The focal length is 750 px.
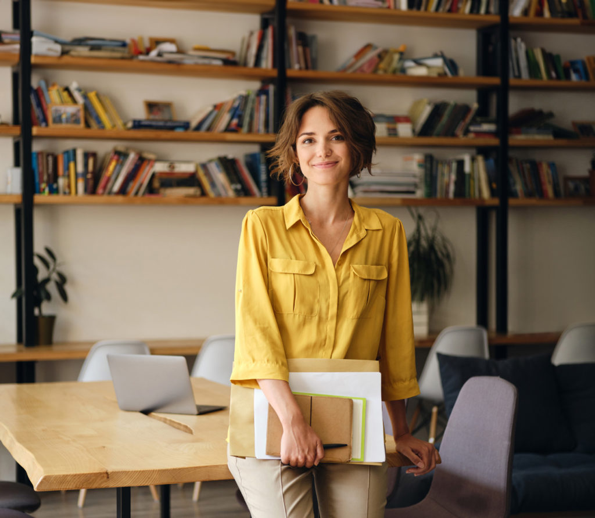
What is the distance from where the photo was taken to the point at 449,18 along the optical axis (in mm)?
4594

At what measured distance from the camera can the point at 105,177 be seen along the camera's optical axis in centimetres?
410

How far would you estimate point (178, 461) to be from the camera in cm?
165

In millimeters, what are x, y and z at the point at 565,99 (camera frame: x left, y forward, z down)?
(-1787, 5020, -1069)

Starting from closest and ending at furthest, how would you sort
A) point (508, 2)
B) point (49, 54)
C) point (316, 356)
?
point (316, 356) < point (49, 54) < point (508, 2)

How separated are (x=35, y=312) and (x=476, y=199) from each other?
267cm

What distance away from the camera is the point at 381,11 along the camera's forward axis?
4414 mm

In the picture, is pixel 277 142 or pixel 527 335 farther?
pixel 527 335

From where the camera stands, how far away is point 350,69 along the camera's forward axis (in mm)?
4492

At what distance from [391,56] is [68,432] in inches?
129

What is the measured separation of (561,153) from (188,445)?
392cm

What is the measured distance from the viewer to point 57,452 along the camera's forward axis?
1736 mm

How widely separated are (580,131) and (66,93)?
10.6ft

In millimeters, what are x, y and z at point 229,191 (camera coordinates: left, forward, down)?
(388, 4277, -385)

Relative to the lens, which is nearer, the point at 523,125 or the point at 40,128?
the point at 40,128

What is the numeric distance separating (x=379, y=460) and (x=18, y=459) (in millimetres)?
928

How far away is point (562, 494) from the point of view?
2838 millimetres

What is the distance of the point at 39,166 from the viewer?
4031 mm

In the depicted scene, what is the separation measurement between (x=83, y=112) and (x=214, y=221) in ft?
3.25

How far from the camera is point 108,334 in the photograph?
14.4ft

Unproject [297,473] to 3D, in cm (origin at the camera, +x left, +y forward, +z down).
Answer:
(0, 138, 39)

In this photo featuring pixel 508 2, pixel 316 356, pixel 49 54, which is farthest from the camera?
pixel 508 2

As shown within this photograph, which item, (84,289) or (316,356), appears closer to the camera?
(316,356)
